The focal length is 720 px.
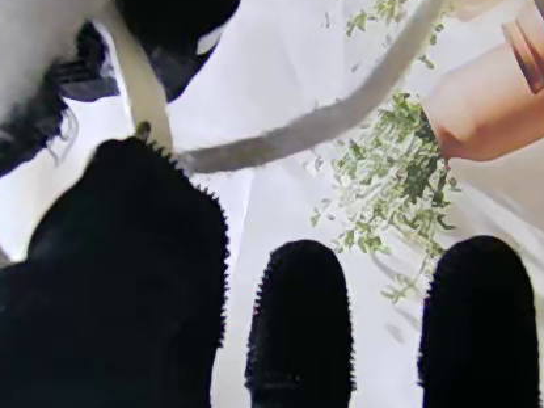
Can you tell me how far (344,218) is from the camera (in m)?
0.546

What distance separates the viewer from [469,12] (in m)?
0.537

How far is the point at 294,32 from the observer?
605 mm

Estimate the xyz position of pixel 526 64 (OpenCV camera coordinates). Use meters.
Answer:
(0.179, -0.097, 0.508)

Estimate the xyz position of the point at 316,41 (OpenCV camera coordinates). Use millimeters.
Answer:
(37, -132, 595)

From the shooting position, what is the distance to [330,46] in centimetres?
58.8

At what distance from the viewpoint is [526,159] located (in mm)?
499

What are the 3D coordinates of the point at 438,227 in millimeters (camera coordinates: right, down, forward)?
(120, 18, 514)

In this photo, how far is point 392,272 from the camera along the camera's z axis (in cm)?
52.0

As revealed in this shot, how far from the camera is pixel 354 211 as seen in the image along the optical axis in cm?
54.3

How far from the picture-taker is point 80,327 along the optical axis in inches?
2.51

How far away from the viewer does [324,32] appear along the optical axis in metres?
0.593
